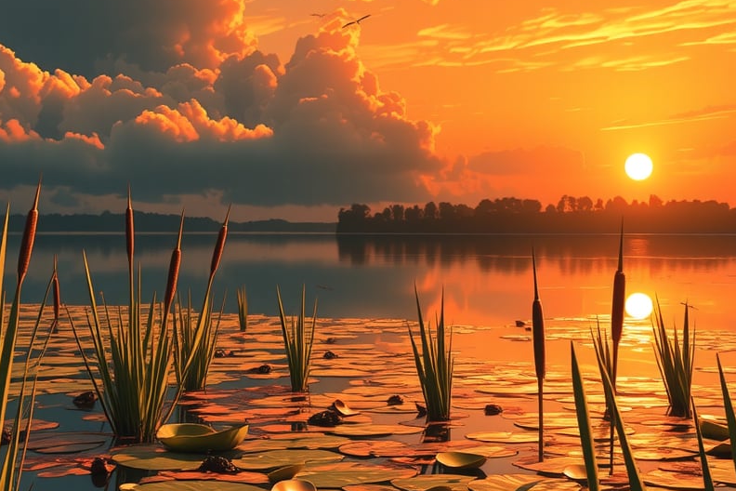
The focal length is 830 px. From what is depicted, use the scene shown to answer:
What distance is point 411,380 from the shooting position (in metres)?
9.18

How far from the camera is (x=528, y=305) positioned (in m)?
23.0

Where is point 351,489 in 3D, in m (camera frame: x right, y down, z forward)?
(-0.10, 1.41, 4.86)

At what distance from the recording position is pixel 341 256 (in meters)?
61.7

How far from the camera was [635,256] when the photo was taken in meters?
54.0

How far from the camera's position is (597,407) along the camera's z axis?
786 centimetres

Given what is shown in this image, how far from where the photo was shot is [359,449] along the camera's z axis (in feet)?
19.3

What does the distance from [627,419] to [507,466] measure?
2.07 meters

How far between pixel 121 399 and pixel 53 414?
162 centimetres

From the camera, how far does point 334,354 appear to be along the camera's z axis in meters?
11.1

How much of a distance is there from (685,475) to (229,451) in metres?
3.02

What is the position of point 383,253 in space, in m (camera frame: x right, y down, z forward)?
(1.18, 0.61, 64.31)

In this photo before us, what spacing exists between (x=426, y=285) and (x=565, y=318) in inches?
507

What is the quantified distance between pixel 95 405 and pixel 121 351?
2166 mm

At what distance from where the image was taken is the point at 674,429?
6.90 m

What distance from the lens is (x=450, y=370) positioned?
711 cm

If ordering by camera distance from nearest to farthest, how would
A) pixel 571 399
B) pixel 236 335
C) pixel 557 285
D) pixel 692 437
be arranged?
1. pixel 692 437
2. pixel 571 399
3. pixel 236 335
4. pixel 557 285

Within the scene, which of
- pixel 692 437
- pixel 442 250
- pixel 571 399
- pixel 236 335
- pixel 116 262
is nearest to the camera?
pixel 692 437

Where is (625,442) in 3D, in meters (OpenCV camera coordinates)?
(0.44, 0.33, 1.42)

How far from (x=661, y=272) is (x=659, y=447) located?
31.6 m

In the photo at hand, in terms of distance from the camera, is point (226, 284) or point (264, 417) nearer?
point (264, 417)

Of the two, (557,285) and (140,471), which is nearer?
(140,471)

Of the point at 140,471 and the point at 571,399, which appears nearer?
the point at 140,471
